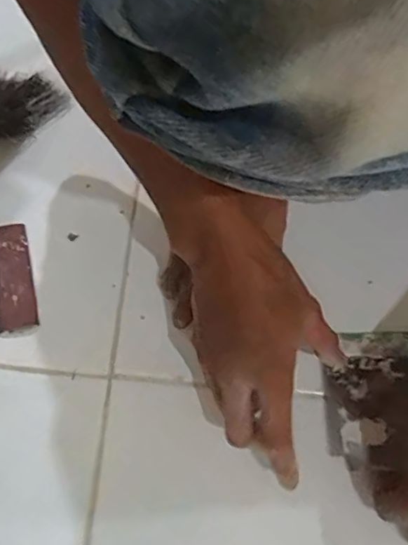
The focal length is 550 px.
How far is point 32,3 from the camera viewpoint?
13.54 inches

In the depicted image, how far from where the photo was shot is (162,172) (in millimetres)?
366

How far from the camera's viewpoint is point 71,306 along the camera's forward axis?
0.46m

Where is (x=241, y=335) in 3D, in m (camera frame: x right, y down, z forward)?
(0.023, 0.041, 0.362)

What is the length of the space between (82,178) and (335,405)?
0.30 meters

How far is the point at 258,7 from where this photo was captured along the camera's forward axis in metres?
0.09

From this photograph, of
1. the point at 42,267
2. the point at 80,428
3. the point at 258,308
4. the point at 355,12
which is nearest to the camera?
the point at 355,12

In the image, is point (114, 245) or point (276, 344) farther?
point (114, 245)

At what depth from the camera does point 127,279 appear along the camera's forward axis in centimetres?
48.1

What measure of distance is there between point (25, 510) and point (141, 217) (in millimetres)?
260

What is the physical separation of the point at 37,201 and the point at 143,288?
13.4cm

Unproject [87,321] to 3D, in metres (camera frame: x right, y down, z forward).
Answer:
(-0.099, 0.041, 0.461)

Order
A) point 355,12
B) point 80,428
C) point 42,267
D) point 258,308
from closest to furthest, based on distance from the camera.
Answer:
point 355,12
point 258,308
point 80,428
point 42,267

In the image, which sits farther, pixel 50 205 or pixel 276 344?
pixel 50 205

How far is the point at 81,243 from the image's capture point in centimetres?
49.1

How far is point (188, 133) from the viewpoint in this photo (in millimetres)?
128

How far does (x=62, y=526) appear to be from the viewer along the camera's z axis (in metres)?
0.40

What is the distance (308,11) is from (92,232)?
429 millimetres

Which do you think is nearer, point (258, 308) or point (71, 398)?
point (258, 308)

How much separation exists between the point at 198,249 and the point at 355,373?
0.603 feet

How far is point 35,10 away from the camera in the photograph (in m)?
0.35

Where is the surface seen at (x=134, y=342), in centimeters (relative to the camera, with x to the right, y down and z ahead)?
(-6.0, 5.8, 45.9)

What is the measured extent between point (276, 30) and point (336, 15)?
0.01 meters
